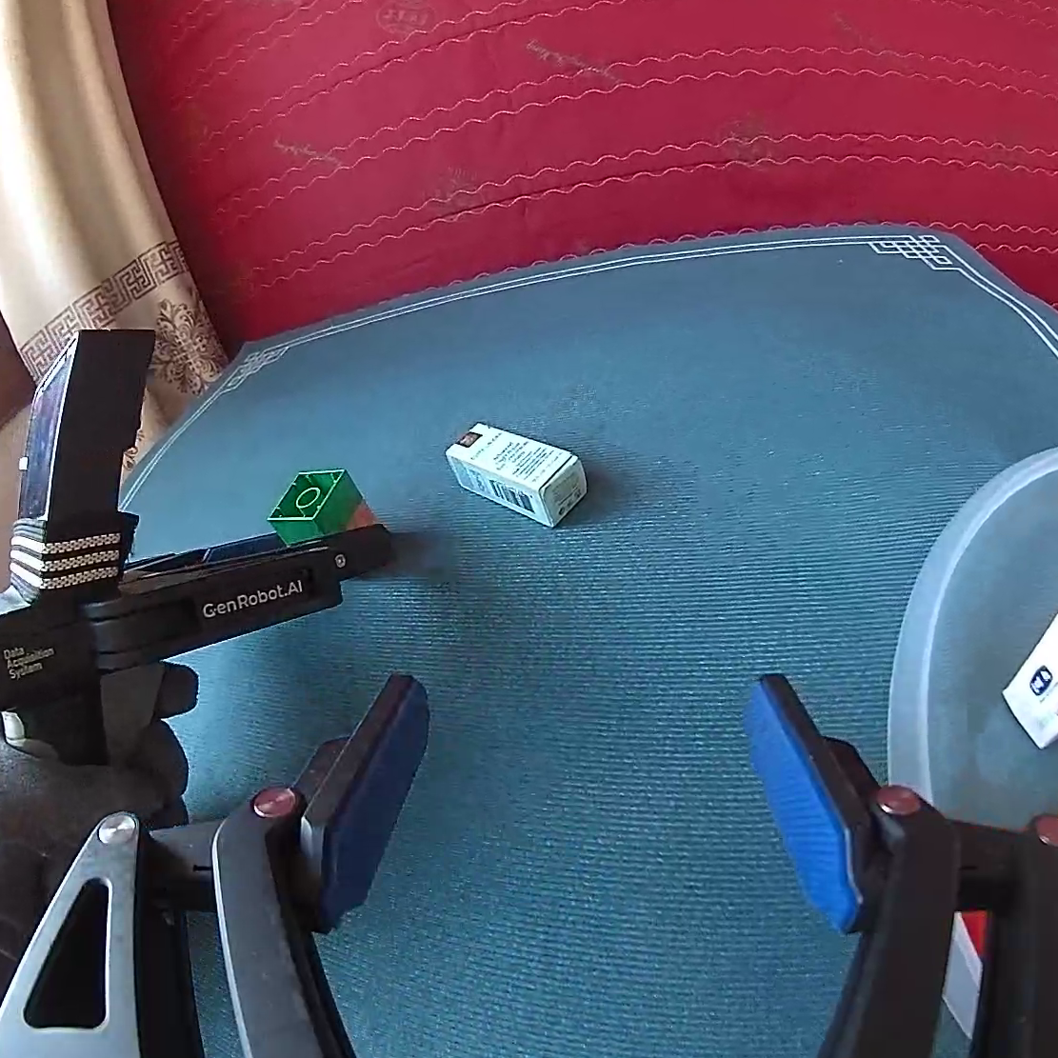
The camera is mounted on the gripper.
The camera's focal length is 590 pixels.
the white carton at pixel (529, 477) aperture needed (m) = 0.031
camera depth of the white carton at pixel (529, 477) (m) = 0.238
